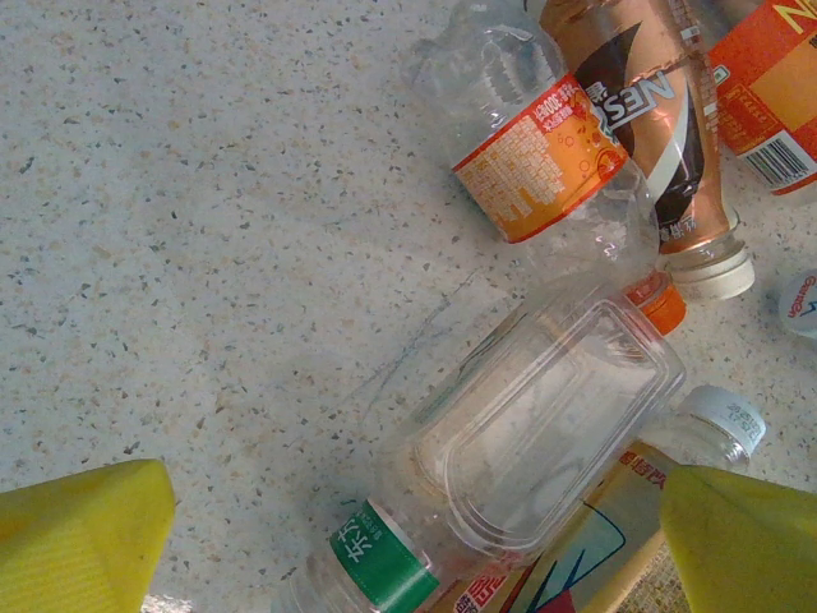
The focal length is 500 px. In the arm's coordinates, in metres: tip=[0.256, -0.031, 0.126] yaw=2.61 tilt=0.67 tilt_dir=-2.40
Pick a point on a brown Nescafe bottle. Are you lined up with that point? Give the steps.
Brown Nescafe bottle: at (633, 51)
Where the gripper would land, going straight down: (351, 433)
Gap right in the picture ≈ 0.101 m
Gap up in the picture ≈ 0.150 m
Picture right, in the arm's axes = (cos(yaw), sin(yaw)) = (cos(2.61), sin(2.61)) = (-0.862, 0.507)
Picture up, in the arm's axes = (-sin(yaw), cos(yaw)) = (-0.507, -0.862)
Move = gap right · picture right + gap up · picture up = 0.101 · (-0.862, 0.507) + 0.150 · (-0.507, -0.862) = (-0.163, -0.078) m
Target = tip + move = (0.256, -0.031) + (-0.163, -0.078) = (0.093, -0.109) m
Distance to move = √((-0.163)² + (-0.078)²) = 0.181 m
Lined up (within 0.02 m)? 0.181 ≥ 0.02, so no
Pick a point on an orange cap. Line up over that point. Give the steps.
Orange cap: at (656, 296)
Where the gripper would land, going straight down: (351, 433)
Gap right in the picture ≈ 0.123 m
Gap up in the picture ≈ 0.057 m
Picture right, in the arm's axes = (cos(yaw), sin(yaw)) = (cos(2.61), sin(2.61)) = (-0.862, 0.507)
Picture up, in the arm's axes = (-sin(yaw), cos(yaw)) = (-0.507, -0.862)
Move = gap right · picture right + gap up · picture up = 0.123 · (-0.862, 0.507) + 0.057 · (-0.507, -0.862) = (-0.135, 0.013) m
Target = tip + move = (0.256, -0.031) + (-0.135, 0.013) = (0.121, -0.018) m
Distance to move = √((-0.135)² + 0.013²) = 0.136 m
Lined up already (within 0.02 m)? 0.136 ≥ 0.02, so no
